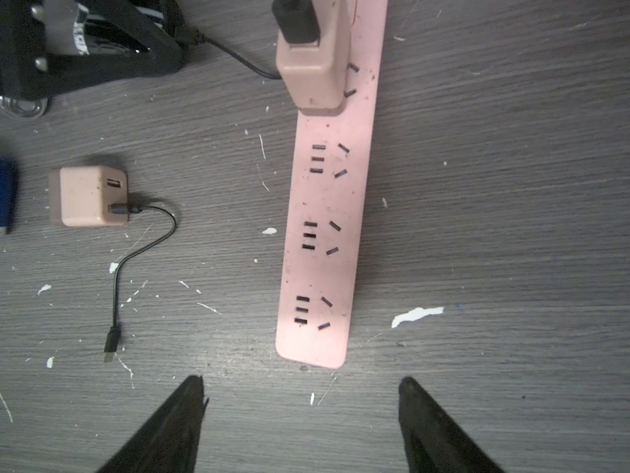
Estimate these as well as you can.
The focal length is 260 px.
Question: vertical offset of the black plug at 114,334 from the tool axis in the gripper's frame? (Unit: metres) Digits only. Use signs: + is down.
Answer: 0.074

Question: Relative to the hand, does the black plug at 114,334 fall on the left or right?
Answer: left

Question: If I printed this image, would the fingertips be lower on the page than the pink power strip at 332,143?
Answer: Yes

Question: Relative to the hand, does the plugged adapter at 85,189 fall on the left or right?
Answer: left

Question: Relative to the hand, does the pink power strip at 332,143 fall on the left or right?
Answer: right

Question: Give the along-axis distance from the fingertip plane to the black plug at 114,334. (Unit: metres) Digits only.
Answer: 0.097

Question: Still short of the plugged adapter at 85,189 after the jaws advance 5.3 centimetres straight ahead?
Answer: Yes

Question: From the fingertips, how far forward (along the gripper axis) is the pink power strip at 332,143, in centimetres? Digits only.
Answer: 9.7

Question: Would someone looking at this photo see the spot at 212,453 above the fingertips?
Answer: No

